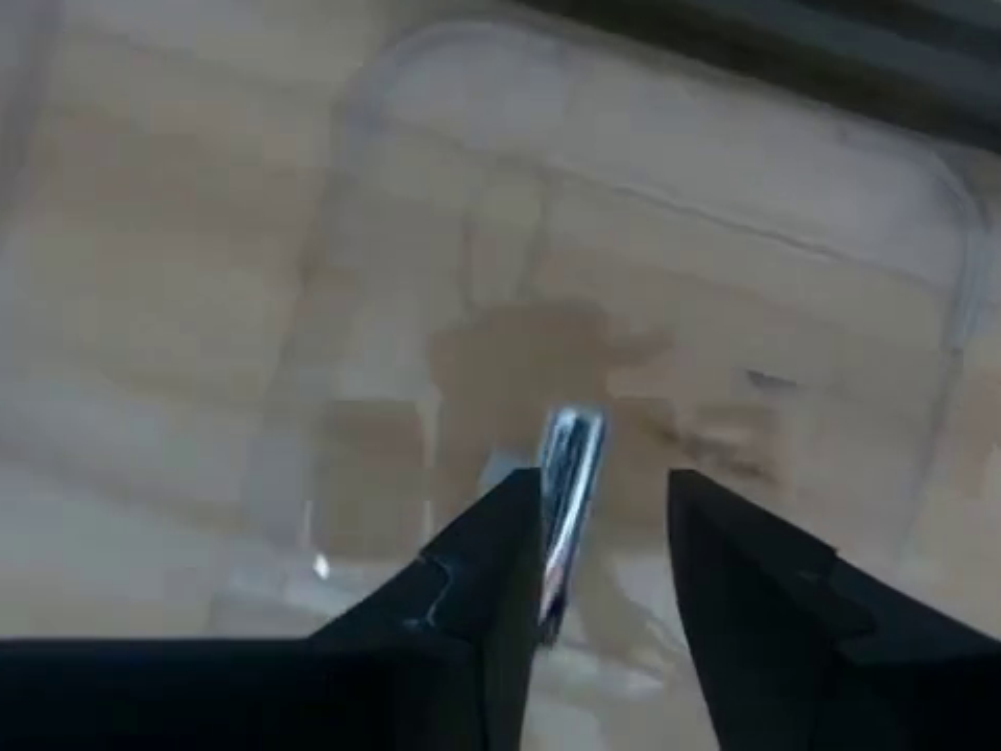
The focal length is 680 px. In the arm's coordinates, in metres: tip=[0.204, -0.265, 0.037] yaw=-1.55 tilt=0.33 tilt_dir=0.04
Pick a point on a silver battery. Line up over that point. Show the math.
Silver battery: at (568, 501)
Going straight down, the gripper lands at: (584, 459)
Offset right in the image ~ -0.003 m
Offset up in the image ~ -0.009 m
Image right, in the arm's axes = (cos(yaw), sin(yaw)) = (cos(-1.55), sin(-1.55)) = (0.021, -1.000)
Image up, in the arm's axes = (-sin(yaw), cos(yaw)) = (1.000, 0.021)
Move = offset right * image right + offset up * image up = -0.003 * (0.021, -1.000) + (-0.009) * (1.000, 0.021) = (-0.009, 0.003) m
Goal = tip + move = (0.204, -0.265) + (-0.009, 0.003) = (0.195, -0.262) m
Distance to move = sqrt((-0.009)**2 + 0.003**2) = 0.009 m
Lined up already (within 0.02 m)? 0.009 < 0.02, so yes
